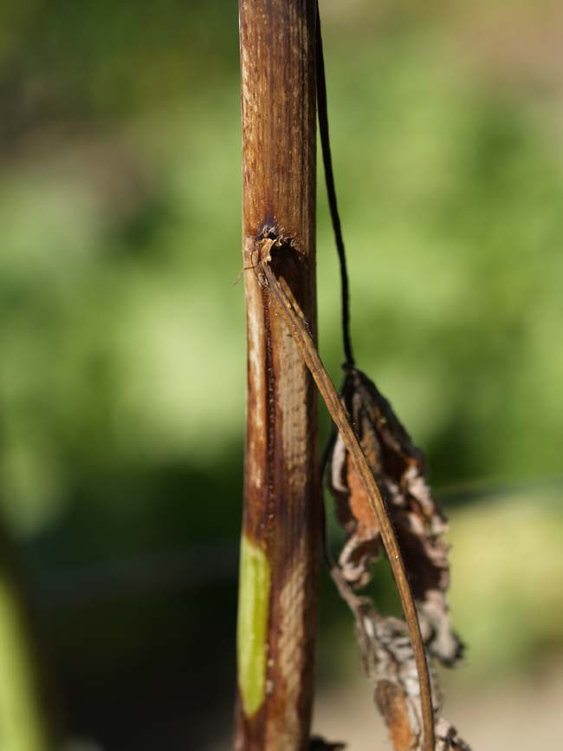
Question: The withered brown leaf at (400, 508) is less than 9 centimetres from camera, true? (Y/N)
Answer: N

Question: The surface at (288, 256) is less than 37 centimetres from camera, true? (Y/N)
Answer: Y

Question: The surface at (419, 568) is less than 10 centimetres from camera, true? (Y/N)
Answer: N

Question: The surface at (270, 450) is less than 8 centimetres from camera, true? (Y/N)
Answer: N

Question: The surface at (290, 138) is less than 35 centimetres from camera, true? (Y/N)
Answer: Y

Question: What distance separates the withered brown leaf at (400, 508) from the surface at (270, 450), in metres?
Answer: 0.025 metres

